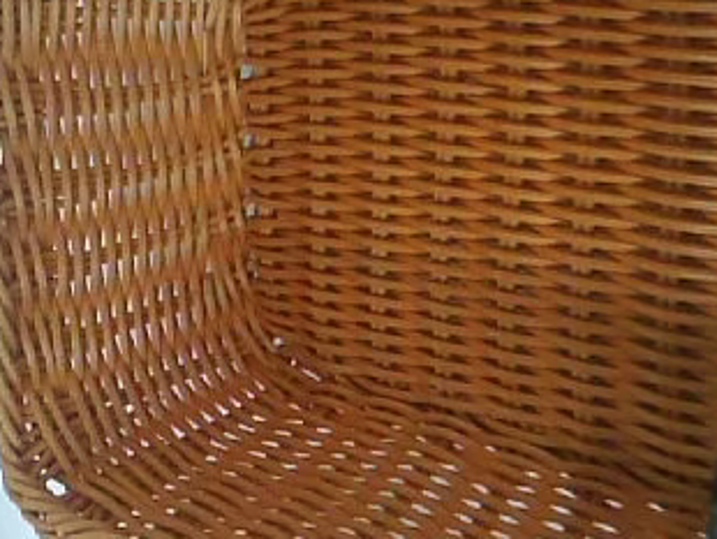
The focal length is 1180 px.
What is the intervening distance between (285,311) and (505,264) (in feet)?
0.273

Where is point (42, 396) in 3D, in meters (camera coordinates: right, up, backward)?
(-0.089, -0.036, -0.336)

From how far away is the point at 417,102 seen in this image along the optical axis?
0.305m

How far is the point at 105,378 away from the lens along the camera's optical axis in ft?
1.128

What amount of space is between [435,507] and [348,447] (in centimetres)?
3.7

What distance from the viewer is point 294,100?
0.332m

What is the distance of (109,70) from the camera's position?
1.070 ft

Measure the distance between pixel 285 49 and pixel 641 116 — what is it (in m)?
0.109

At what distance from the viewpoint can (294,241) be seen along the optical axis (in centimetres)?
34.4

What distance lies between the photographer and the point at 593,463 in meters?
0.293

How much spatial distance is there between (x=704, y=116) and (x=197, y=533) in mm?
158

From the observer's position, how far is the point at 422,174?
0.310m

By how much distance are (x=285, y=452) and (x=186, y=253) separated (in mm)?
67

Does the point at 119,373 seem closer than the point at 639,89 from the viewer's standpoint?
No

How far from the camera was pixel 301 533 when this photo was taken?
0.969 ft

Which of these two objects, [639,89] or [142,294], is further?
[142,294]

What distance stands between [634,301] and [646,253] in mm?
12

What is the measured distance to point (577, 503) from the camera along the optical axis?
28.6 cm

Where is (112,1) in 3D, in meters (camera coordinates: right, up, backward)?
(-0.067, 0.073, -0.321)

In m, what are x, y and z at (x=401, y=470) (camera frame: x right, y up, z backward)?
(0.011, -0.052, -0.309)
